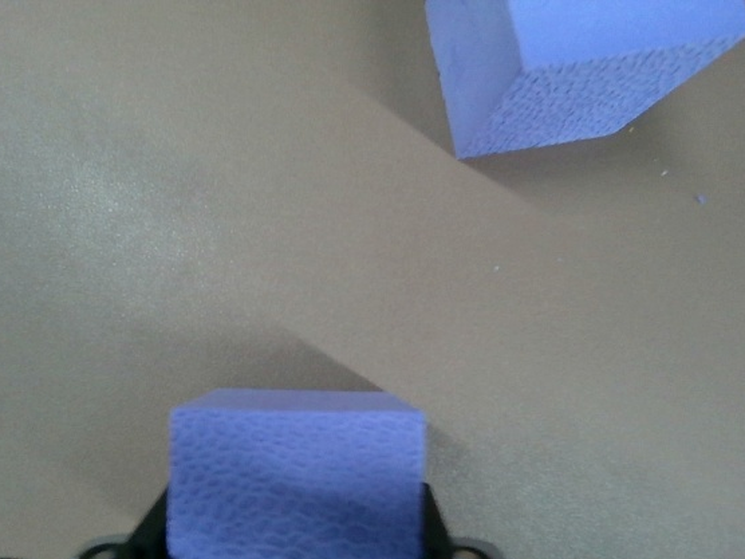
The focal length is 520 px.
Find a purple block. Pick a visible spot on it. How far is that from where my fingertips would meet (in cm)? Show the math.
Where the fingertips would meet: at (298, 523), depth: about 16.4 cm
Purple block: at (295, 526), depth: about 11.8 cm
Ahead = object depth - fingertip depth = 11.8 - 16.4 = -4.6 cm
Right of the fingertips: about 0.2 cm
Down from the fingertips: about -1.7 cm
Straight-line distance = sqrt(ahead^2 + right^2 + down^2) = sqrt((-4.6)^2 + 0.2^2 + (-1.7)^2) = 4.9 cm
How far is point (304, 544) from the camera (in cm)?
11.8
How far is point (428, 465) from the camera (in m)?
0.182
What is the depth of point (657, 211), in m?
0.190
